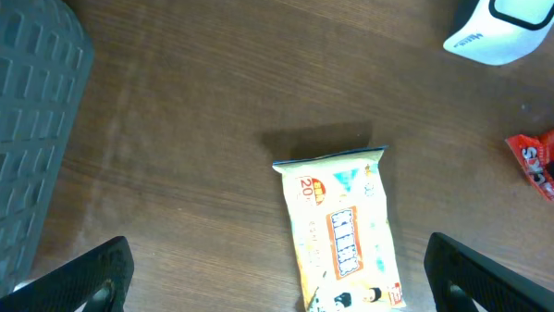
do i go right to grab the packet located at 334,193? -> Yes
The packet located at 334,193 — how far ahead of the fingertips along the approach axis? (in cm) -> About 22 centimeters
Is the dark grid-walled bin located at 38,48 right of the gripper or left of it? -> Left
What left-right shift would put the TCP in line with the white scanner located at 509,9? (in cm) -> Right by 25 centimeters
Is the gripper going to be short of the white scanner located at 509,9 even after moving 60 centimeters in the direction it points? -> No
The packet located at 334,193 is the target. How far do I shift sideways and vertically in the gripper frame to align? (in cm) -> Right by 6 centimeters; down by 13 centimeters
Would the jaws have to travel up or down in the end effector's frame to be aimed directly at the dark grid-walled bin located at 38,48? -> Up
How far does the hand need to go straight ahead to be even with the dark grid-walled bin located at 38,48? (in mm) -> About 179 millimeters
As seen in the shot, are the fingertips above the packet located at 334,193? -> No
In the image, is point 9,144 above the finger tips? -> Yes
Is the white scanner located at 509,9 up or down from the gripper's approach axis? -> Up
